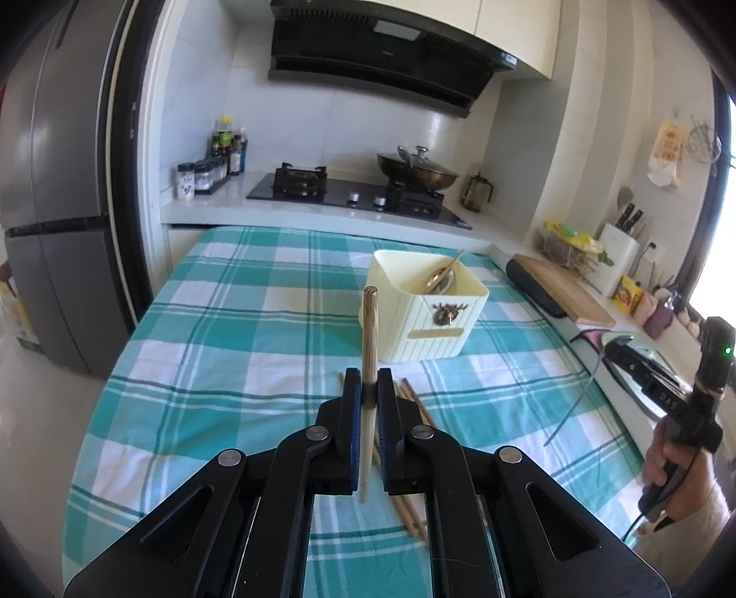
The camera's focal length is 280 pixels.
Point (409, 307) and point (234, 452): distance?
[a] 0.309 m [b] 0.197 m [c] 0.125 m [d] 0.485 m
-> a
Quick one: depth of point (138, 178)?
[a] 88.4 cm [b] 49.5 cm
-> b
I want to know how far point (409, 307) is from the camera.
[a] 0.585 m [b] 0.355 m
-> b
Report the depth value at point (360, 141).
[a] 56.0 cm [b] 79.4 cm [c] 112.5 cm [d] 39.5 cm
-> c
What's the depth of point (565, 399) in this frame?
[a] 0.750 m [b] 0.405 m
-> b
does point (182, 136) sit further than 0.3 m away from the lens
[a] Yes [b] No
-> a
